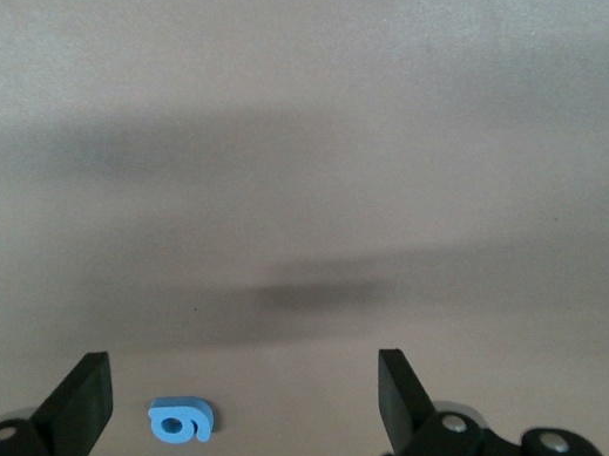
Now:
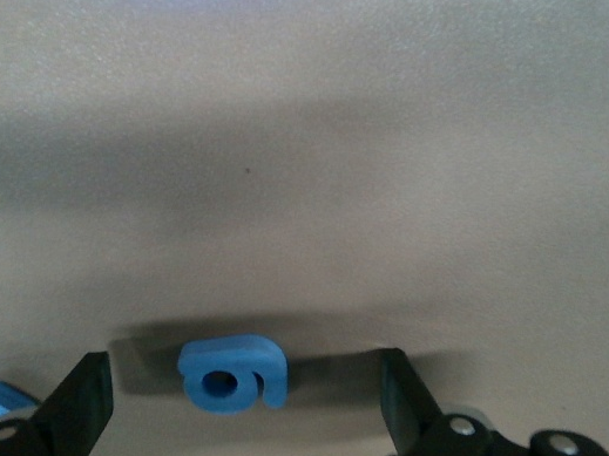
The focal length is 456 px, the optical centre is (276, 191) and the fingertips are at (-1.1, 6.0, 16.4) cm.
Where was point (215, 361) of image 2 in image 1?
[170, 412]
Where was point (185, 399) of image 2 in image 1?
[151, 430]
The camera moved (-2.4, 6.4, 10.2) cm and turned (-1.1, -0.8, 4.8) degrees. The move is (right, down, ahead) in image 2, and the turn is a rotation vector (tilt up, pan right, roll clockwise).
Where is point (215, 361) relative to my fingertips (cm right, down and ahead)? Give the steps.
In image 1: (170, 412)
Lens distortion: too large to triangulate
Depth ≈ 13.7 cm
Right of the camera = (x - centre x) × depth / focal length = (215 - 276) × 13.7 / 456 = -1.8 cm
Down from the camera = (y - centre y) × depth / focal length = (361 - 191) × 13.7 / 456 = 5.1 cm
From the fingertips = (right, down, depth) - fingertips = (-1.8, 5.1, 13.7) - (-1.1, 6.0, 16.4) = (-0.7, -0.9, -2.7) cm
Between the fingers? maybe
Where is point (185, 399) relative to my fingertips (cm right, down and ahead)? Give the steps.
In image 1: (151, 430)
Lens distortion: small, but the point shifts too little to triangulate reliably
Depth ≈ 15.2 cm
Right of the camera = (x - centre x) × depth / focal length = (185 - 276) × 15.2 / 456 = -3.0 cm
Down from the camera = (y - centre y) × depth / focal length = (399 - 191) × 15.2 / 456 = 6.9 cm
From the fingertips = (right, down, depth) - fingertips = (-3.0, 6.9, 15.2) - (-1.1, 6.0, 16.4) = (-1.9, 0.9, -1.2) cm
Between the fingers? yes
